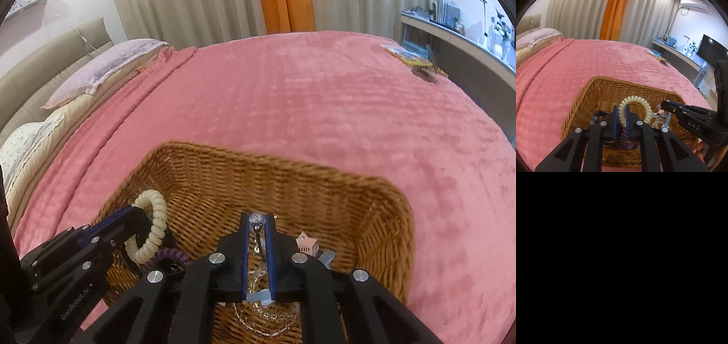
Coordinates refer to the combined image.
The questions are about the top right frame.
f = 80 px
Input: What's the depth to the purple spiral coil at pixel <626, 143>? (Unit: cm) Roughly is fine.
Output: It's about 12 cm away.
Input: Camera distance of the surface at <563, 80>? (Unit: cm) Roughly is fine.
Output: Roughly 24 cm from the viewpoint.
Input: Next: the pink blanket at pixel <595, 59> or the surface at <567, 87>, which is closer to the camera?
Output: I'd say the surface at <567, 87>.
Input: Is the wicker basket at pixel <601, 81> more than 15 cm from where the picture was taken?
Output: yep
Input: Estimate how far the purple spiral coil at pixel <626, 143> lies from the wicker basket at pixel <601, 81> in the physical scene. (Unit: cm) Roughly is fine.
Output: About 16 cm, straight-line.
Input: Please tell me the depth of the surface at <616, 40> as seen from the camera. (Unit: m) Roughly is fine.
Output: It's 1.58 m away.
